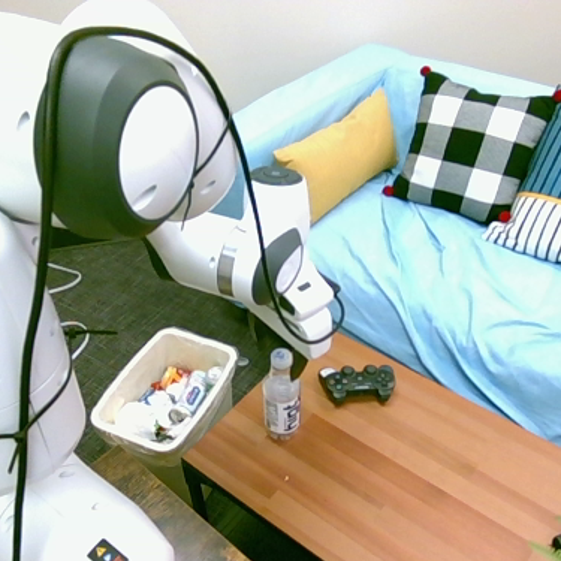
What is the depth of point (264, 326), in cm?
94.9
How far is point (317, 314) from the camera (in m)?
0.798
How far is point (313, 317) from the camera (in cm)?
79.5
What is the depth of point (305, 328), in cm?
79.2
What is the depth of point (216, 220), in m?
0.698
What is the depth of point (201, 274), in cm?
69.6
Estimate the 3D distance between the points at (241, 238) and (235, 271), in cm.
3.9
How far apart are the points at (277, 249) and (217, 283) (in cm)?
8.3
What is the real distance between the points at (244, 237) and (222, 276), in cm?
5.2
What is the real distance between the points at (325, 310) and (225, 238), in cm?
19.5
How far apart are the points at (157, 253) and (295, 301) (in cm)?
19.3
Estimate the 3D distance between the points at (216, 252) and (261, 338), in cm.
30.3
